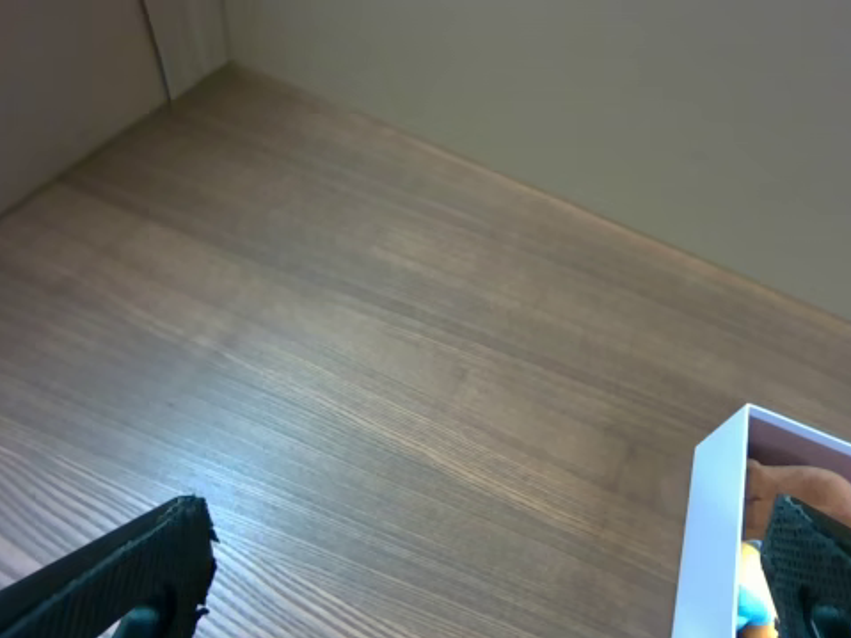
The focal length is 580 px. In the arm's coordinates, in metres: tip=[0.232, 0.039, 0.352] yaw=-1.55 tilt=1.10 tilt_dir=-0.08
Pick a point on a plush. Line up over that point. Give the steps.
Plush: pixel (816, 486)
Going straight down, the gripper lands: below the image
Gap right in the image ~ 0.313 m
Gap up in the image ~ 0.135 m
Image right, in the arm's axes = (cos(yaw), sin(yaw)) = (cos(-1.55), sin(-1.55)) = (0.021, -1.000)
Image up, in the arm's axes = (-sin(yaw), cos(yaw)) = (1.000, 0.021)
Move = gap right * image right + gap up * image up = 0.313 * (0.021, -1.000) + 0.135 * (1.000, 0.021) = (0.142, -0.310) m
Goal = tip + move = (0.232, 0.039) + (0.142, -0.310) = (0.374, -0.271) m
Length of the move = sqrt(0.142**2 + (-0.310)**2) = 0.341 m
Lined up before moving (within 0.02 m)? 0.341 >= 0.02, so no
